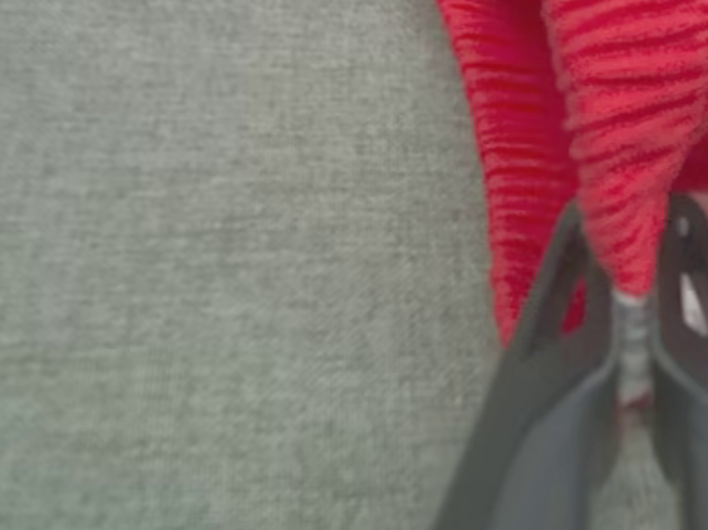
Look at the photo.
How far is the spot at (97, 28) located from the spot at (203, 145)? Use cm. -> 3.3cm.
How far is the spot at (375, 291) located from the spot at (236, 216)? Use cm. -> 2.4cm.
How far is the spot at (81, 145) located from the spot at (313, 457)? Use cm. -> 6.2cm.
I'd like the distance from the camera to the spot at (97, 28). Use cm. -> 16.5cm.
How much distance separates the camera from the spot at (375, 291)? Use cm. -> 13.1cm.
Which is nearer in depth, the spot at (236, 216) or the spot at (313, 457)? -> The spot at (313, 457).
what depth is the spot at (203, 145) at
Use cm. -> 14.8cm.
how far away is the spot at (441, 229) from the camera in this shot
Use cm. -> 13.5cm.
